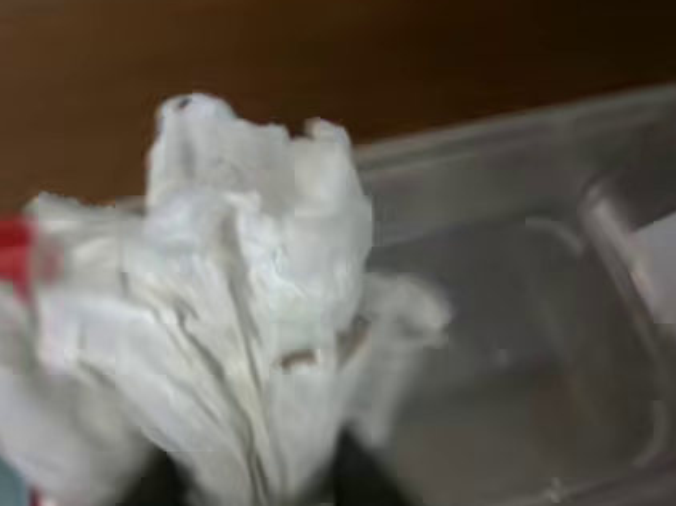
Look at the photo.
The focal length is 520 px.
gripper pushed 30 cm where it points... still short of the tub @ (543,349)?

No.

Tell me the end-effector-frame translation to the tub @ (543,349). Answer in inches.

Right: 6.3 in, down: 4.1 in and forward: 7.0 in.

